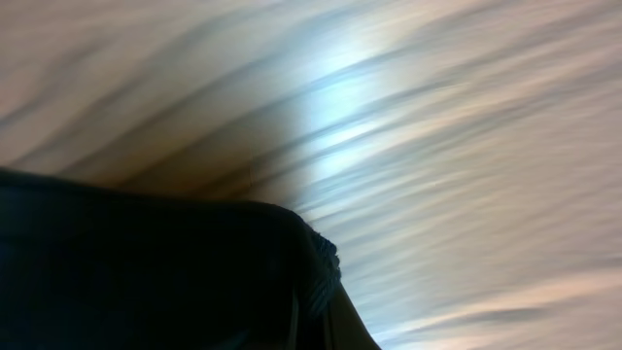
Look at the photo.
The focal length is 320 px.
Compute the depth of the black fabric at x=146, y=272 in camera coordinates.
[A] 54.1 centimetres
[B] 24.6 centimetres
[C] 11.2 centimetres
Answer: C
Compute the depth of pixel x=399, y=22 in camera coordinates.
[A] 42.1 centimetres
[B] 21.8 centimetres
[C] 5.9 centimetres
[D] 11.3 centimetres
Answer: D
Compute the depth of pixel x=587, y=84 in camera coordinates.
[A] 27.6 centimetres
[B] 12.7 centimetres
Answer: B
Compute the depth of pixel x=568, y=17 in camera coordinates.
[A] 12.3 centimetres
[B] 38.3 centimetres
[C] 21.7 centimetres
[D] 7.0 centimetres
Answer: A
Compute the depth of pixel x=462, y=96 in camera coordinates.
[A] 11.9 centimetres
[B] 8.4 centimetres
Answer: A
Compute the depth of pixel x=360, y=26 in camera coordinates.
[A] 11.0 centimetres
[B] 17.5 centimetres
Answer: A
